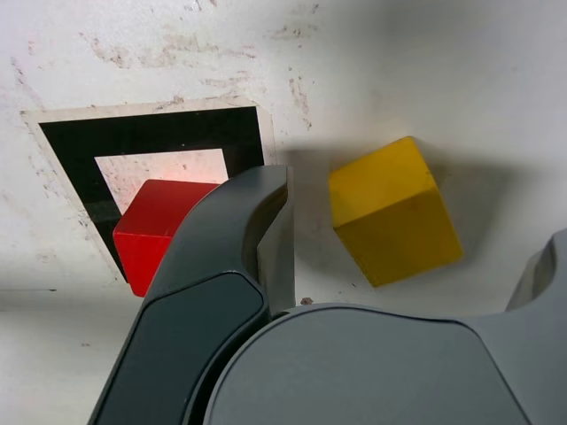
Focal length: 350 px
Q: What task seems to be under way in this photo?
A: The gripper seems to be lining up to pick up the yellow cube.
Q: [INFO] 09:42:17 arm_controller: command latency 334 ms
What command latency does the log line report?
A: The log line reports a command latency of 334 ms.
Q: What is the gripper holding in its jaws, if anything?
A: Nothing yet
Q: Which lies at the greater depth: the point at [63, 379] or the yellow cube seen at [392, 209]?
A: point at [63, 379]
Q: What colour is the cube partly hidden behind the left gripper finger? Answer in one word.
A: Red
